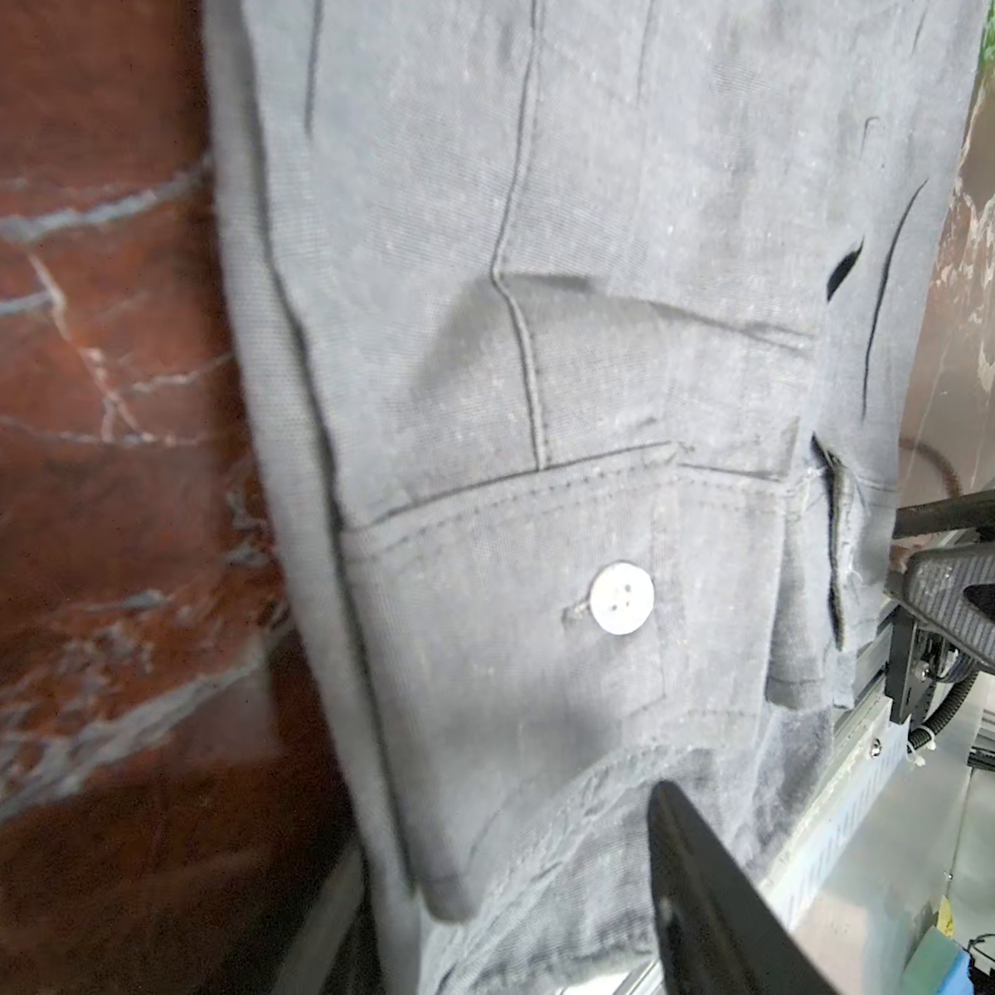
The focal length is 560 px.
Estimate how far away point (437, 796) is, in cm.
8.2
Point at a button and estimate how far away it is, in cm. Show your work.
Pixel: (625, 589)
Opposite edges: (602, 627), (641, 568)
Size in pixels = √((641 − 602)² + (627 − 568)²) = 71 px
True size ≈ 1.2 cm
Depth = focal length × true size / size in pixels = 560 × 1.2 / 71 = 9.5 cm
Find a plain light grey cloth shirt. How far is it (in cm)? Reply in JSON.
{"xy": [547, 209], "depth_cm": 8.5}
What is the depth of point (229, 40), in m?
0.06
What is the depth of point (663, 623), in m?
0.11
